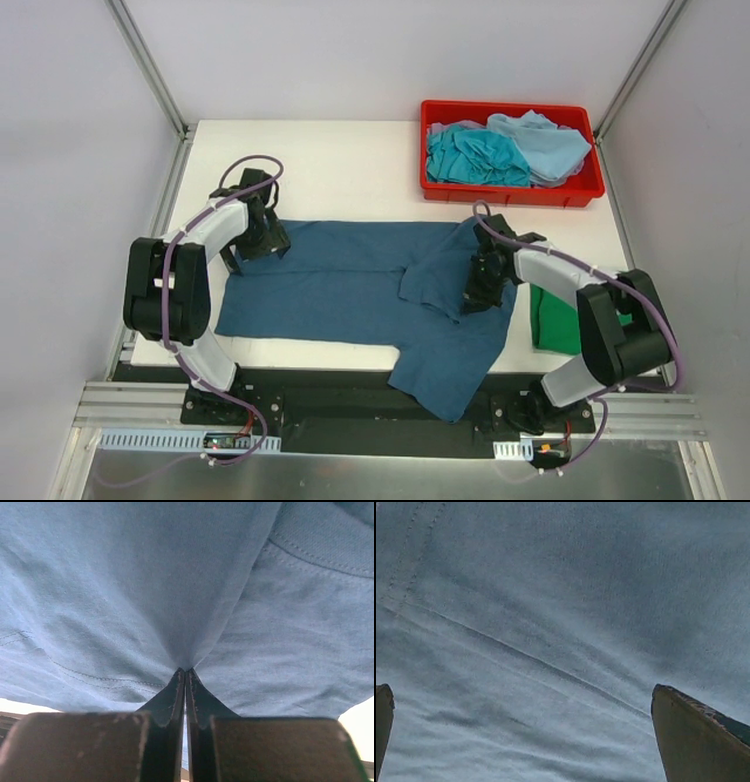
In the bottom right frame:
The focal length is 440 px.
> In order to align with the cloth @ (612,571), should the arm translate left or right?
Right.
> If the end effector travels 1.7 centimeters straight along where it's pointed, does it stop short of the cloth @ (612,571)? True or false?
true
